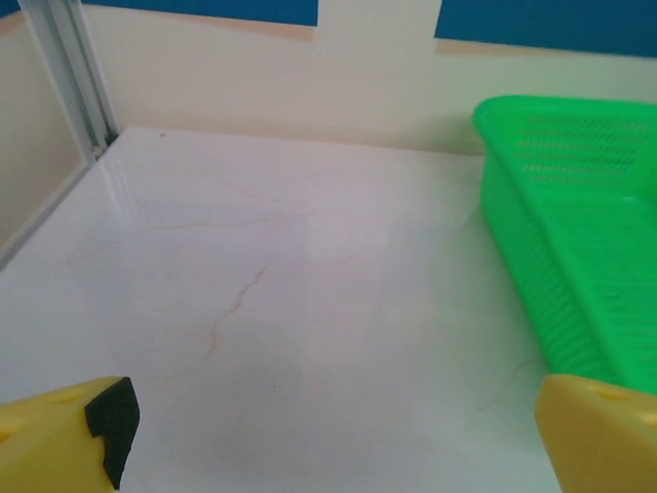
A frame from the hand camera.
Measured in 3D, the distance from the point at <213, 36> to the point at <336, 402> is fifteen inches.
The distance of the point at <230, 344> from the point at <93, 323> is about four inches.
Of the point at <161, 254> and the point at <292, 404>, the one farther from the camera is the point at <161, 254>.
